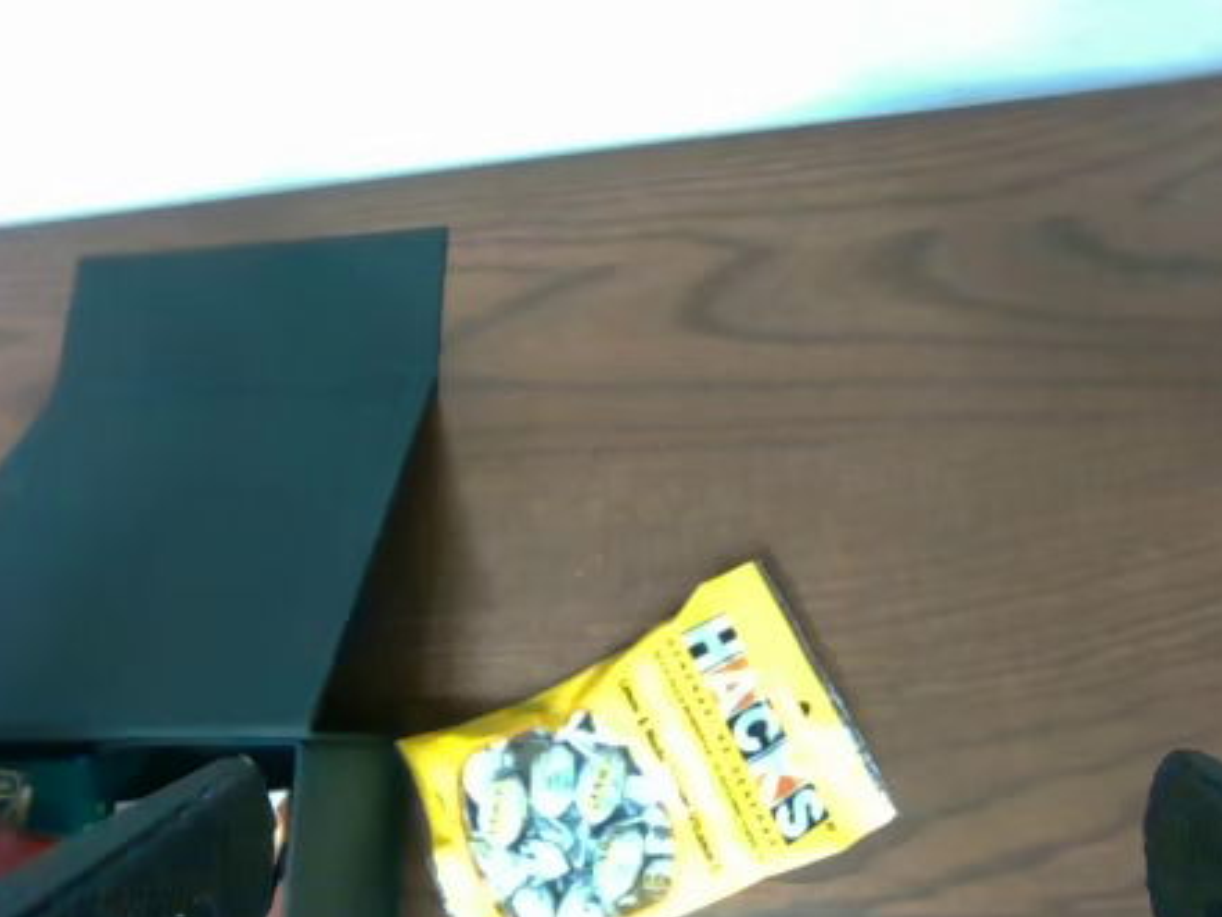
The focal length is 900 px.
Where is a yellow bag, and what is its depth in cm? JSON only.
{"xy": [669, 779], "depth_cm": 34.0}
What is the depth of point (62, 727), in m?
0.32
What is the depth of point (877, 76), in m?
0.42
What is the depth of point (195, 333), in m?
0.44
